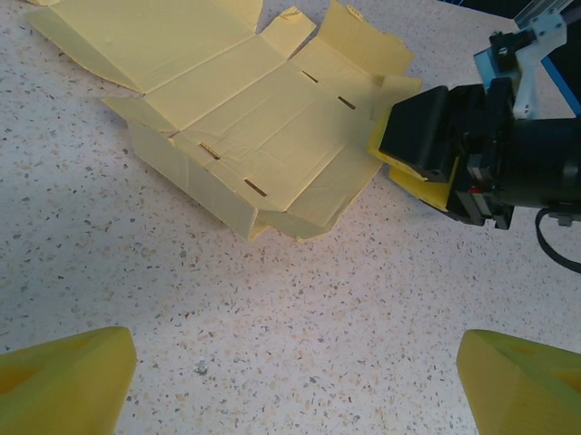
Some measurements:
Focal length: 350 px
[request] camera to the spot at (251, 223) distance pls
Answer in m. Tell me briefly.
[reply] 0.202 metres from the camera.
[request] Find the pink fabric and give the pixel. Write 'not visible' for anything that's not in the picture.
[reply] not visible
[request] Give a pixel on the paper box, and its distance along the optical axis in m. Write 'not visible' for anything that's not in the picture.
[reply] (273, 118), 0.309 metres
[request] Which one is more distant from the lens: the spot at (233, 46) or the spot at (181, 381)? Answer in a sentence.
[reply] It's the spot at (233, 46).
